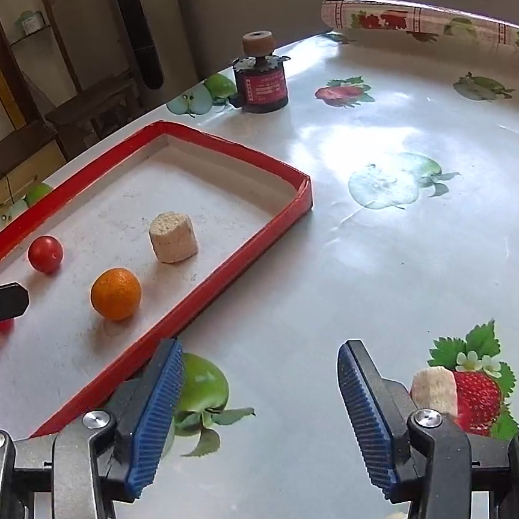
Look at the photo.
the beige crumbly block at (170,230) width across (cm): 3.1
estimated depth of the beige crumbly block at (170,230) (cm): 24.7
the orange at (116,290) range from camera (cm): 22.5
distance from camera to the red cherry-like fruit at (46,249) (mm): 269
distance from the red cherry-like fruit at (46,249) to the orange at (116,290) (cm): 9.8
